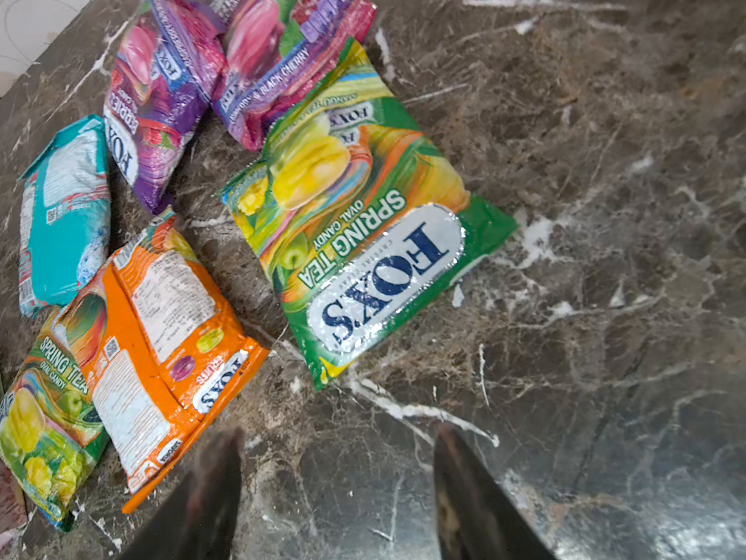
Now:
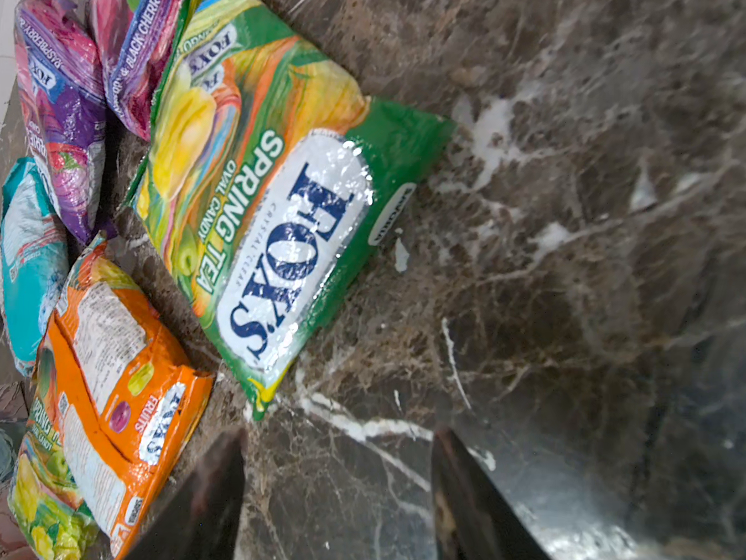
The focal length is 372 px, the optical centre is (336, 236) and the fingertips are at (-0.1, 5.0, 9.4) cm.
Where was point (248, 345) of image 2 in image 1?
[333, 333]
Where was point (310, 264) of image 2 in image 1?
[403, 287]
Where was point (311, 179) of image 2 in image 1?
[424, 233]
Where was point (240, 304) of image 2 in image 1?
[336, 301]
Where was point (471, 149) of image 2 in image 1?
[521, 242]
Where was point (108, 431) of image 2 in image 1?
[166, 378]
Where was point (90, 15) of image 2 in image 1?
[228, 36]
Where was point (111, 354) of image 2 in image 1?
[183, 314]
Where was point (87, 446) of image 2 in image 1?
[138, 388]
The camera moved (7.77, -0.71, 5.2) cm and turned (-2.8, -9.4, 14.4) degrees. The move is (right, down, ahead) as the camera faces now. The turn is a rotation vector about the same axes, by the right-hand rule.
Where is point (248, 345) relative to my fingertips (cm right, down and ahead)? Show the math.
Same point in image 1: (333, 333)
Lens distortion: small
Corrected for the turn = (333, 333) rotated by (2.8, 9.4, -14.4) degrees = (416, 305)
Parallax in x = 416 - 248 = 168 px
Pixels from centre = 416 - 336 = 80 px
Depth = (focal length * move right - pixels from centre * move ahead) / parallax = (372 * 7.77 - 80 * 5.2) / 168 = (2890.44 - 416) / 168 = 2474.44 / 168 = 14.7 cm
Right of the camera ≈ -3.5 cm
Down from the camera ≈ 4.1 cm
From the fingertips = (right, down, depth) - fingertips = (-3.5, 4.1, 14.7) - (-0.1, 5.0, 9.4) = (-3.4, -0.9, 5.3) cm
Would closing now pinch that exact spot? no
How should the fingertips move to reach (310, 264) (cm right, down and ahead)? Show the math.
Same point in image 1: (403, 287)
Lens distortion: small
Corrected for the turn = (403, 287) rotated by (2.8, 9.4, -14.4) degrees = (476, 244)
Parallax in x = 476 - 310 = 166 px
Pixels from centre = 476 - 336 = 140 px
Depth = (focal length * move right - pixels from centre * move ahead) / parallax = (372 * 7.77 - 140 * 5.2) / 166 = (2890.44 - 728) / 166 = 2162.44 / 166 = 13.0 cm
Right of the camera = (x - centre x) * depth / focal length = (310 - 336) * 13.0 / 372 = -0.9 cm
Down from the camera = (y - centre y) * depth / focal length = (264 - 236) * 13.0 / 372 = 1.0 cm
From the fingertips = (right, down, depth) - fingertips = (-0.9, 1.0, 13.0) - (-0.1, 5.0, 9.4) = (-0.8, -4.0, 3.6) cm
Would closing now pinch that exact spot? no
